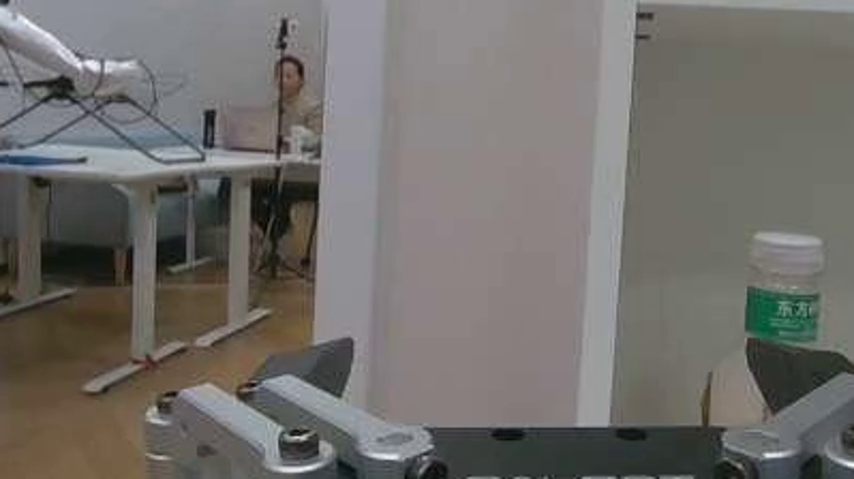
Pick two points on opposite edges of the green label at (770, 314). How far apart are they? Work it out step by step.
Physical span ≈ 3.8 cm
Endpoints: (745, 312), (815, 319)
Apparent span = √((815 − 745)² + (319 − 312)²) = 70 px
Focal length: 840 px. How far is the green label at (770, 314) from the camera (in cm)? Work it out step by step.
Distance from the camera = focal length × physical span ÷ apparent span = 840 × 3.8 ÷ 70 = 45.6 cm
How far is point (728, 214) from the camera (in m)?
0.69
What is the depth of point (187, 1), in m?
5.72
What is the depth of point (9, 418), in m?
2.53
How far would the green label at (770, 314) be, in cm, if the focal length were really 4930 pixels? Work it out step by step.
Distance from the camera = focal length × physical span ÷ apparent span = 4930 × 3.8 ÷ 70 = 267.6 cm
